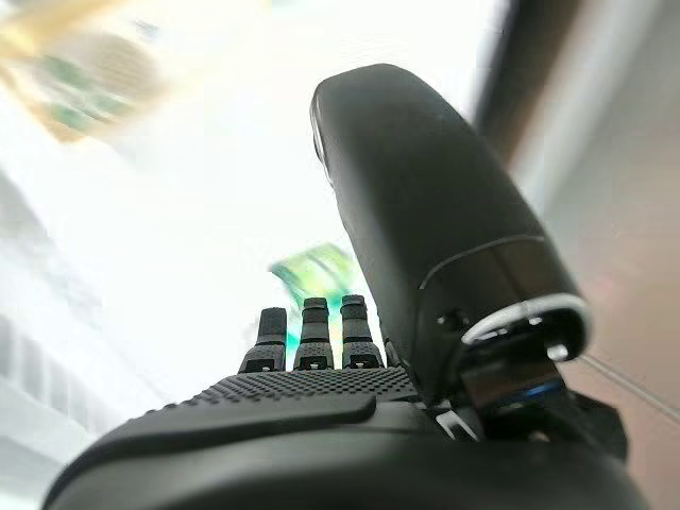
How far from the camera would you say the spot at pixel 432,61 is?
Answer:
28 cm.
